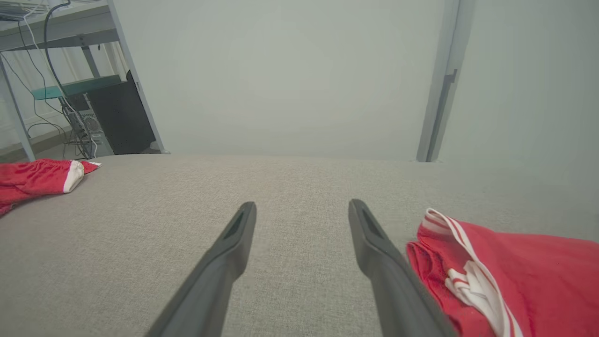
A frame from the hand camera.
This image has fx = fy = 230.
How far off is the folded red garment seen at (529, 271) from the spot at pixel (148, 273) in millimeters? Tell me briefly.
roughly 336 mm
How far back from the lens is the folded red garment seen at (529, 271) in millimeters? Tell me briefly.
Roughly 165 mm from the viewpoint.
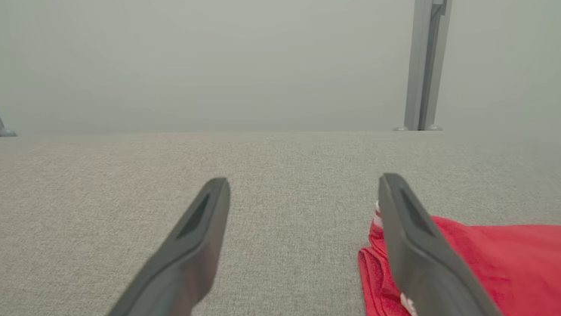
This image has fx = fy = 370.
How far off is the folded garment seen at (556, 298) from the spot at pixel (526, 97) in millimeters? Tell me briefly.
roughly 674 mm
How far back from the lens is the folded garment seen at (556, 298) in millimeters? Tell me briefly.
Roughly 195 mm from the viewpoint.
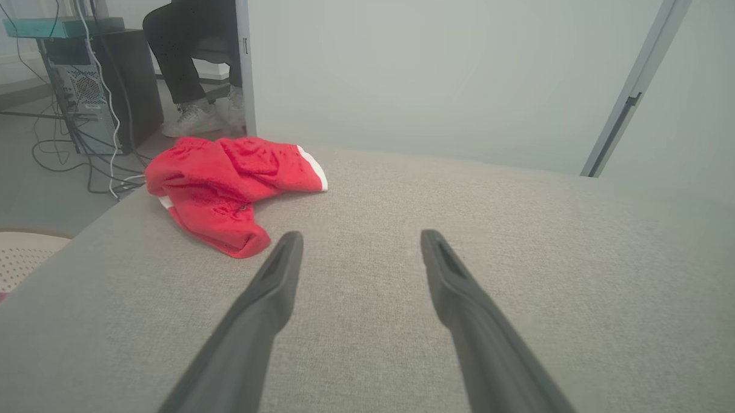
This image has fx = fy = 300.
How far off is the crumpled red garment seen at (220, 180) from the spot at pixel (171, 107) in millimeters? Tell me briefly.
roughly 1774 mm
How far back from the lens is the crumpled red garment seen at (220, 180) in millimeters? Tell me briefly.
Roughly 279 mm from the viewpoint.
